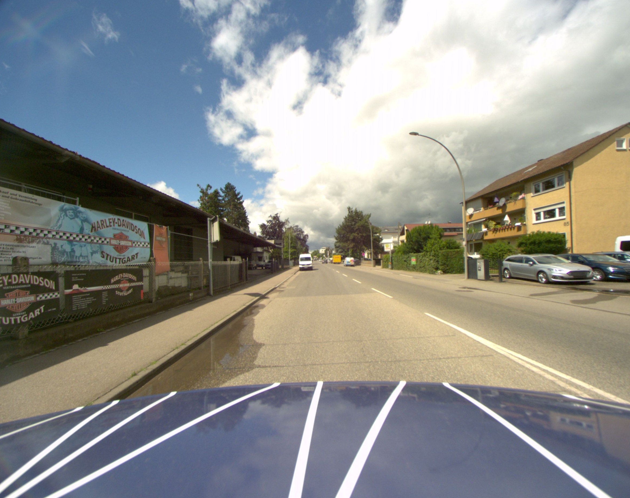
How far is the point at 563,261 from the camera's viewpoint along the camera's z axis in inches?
493

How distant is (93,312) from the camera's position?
16.4ft

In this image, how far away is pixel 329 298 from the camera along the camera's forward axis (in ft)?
33.9

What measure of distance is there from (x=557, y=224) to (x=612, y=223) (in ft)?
11.6

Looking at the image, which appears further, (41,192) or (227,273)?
(227,273)

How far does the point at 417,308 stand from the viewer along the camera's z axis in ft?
24.8

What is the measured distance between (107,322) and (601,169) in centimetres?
3348

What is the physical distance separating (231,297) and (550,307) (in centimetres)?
1178

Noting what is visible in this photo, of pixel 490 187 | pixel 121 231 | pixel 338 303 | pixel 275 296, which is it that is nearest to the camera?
pixel 121 231

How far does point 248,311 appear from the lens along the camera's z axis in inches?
336

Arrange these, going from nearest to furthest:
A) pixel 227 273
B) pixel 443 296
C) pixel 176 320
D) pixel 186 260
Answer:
pixel 176 320
pixel 443 296
pixel 227 273
pixel 186 260

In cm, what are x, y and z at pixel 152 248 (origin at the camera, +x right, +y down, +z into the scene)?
(-557, 1, 858)

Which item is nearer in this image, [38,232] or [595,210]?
[38,232]

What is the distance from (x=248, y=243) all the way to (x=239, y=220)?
41720mm

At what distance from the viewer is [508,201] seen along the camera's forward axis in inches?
1057

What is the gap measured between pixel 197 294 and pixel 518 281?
1657 cm

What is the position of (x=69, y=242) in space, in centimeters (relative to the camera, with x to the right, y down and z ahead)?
(-558, -13, 574)

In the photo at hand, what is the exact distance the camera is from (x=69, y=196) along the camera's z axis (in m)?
10.1

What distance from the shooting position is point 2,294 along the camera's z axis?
3588 mm

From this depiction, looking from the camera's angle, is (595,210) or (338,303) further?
(595,210)

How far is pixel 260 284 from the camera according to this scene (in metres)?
17.1

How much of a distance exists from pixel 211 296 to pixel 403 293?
8.50 metres

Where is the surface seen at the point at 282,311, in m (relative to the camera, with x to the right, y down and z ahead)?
(-1.09, 2.14, 8.29)
